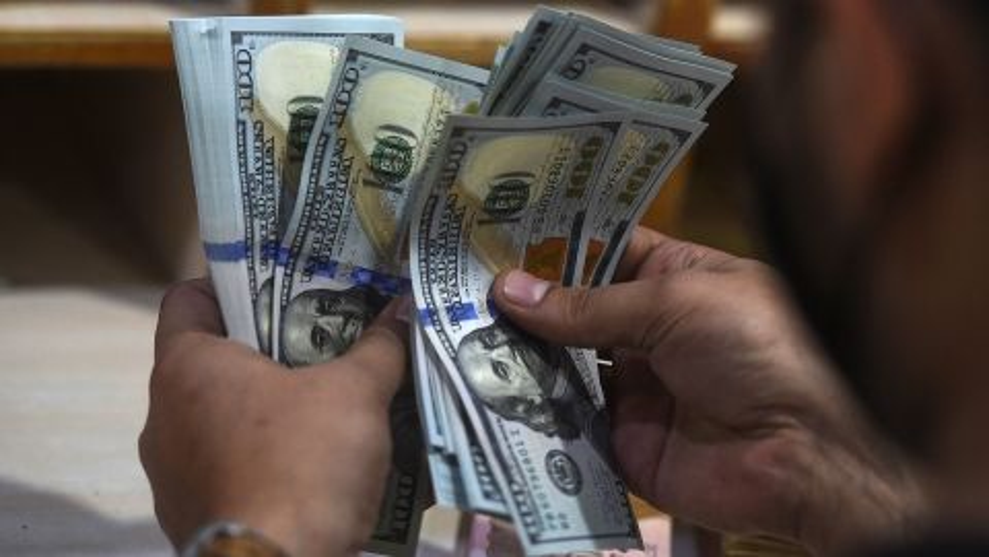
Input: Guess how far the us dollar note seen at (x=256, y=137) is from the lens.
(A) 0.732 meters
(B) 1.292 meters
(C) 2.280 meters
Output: A
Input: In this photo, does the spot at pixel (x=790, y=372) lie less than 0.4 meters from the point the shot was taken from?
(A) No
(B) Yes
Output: A
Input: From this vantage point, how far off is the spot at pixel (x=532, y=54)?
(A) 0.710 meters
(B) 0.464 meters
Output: A
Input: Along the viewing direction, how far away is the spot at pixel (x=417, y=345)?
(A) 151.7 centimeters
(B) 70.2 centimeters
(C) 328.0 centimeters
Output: B
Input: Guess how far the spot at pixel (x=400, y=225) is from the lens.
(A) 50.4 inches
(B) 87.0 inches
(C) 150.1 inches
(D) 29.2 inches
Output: D
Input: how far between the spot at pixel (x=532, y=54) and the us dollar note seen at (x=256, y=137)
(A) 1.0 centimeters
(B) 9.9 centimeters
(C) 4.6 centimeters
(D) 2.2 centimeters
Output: B
